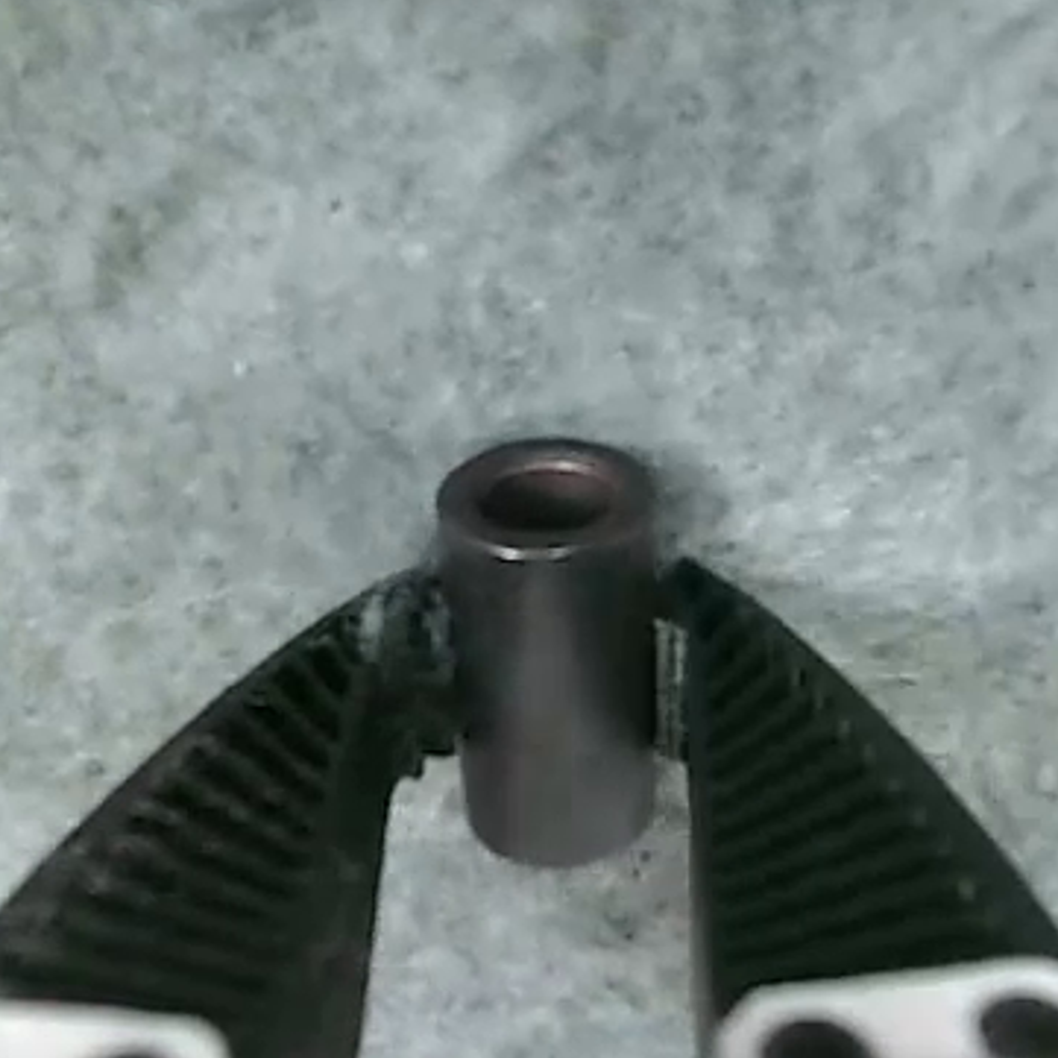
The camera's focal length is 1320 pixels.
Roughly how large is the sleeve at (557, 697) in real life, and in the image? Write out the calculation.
True size ≈ 3.8 cm
Edges: (539, 442), (569, 866)
Apparent size = √((569 − 539)² + (866 − 442)²) = 425 px
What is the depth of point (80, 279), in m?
0.107
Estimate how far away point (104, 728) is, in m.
0.128
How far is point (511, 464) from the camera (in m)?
0.109
